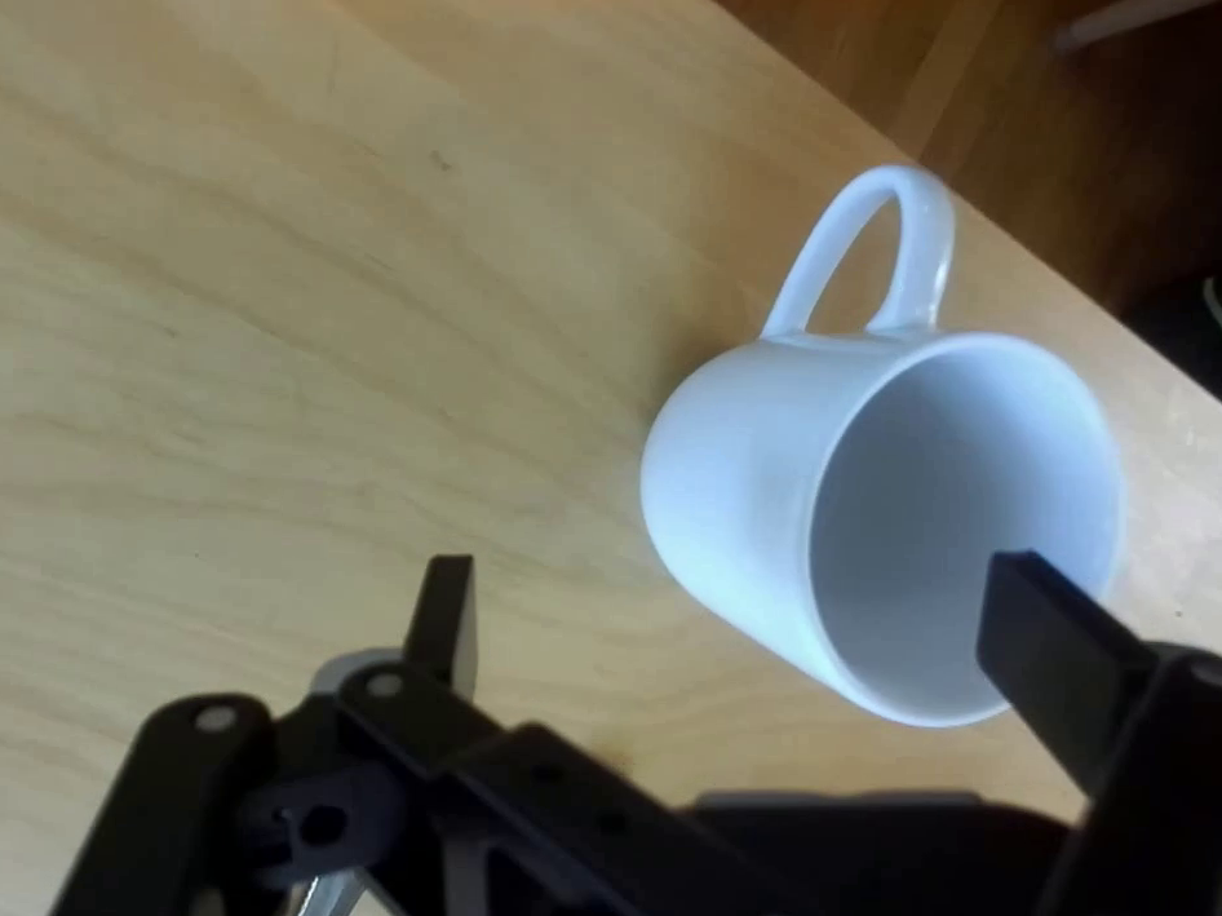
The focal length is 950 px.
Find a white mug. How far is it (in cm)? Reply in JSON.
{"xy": [880, 454], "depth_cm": 26.9}
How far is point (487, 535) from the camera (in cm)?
26.8
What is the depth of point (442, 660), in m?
0.124
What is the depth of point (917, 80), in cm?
120.0
